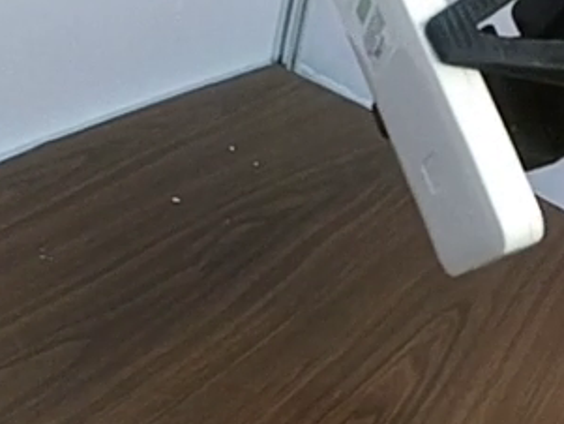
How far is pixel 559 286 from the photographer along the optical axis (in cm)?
55.5

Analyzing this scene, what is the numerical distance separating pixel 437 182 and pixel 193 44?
0.625m

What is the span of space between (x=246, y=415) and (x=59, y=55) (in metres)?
0.421

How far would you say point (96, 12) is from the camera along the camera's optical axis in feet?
2.071

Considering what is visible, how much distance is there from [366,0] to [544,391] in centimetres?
36.0

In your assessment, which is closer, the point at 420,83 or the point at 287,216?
the point at 420,83

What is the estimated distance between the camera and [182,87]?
0.786 m

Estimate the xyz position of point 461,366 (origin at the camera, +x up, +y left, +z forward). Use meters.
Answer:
(-0.119, -0.135, 0.457)

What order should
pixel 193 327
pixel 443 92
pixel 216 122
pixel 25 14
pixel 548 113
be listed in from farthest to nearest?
pixel 216 122, pixel 25 14, pixel 193 327, pixel 548 113, pixel 443 92

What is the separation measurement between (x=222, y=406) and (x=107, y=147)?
0.331 metres

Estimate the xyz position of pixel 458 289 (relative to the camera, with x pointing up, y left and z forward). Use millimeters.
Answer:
(-68, -153, 532)

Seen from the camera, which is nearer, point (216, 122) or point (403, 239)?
point (403, 239)

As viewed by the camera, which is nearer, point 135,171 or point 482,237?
point 482,237

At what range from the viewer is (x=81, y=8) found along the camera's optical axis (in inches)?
24.26

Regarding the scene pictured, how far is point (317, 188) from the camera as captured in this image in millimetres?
631

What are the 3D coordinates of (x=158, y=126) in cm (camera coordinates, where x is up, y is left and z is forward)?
(9.2, 13.7, 68.4)

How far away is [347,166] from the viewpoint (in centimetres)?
67.3

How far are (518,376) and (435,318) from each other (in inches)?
3.27

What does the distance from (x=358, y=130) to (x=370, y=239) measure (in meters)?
0.212

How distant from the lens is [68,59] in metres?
0.631

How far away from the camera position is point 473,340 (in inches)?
19.04

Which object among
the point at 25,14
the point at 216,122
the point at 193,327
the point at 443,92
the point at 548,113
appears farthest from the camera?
the point at 216,122

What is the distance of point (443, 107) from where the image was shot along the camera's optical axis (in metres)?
0.186
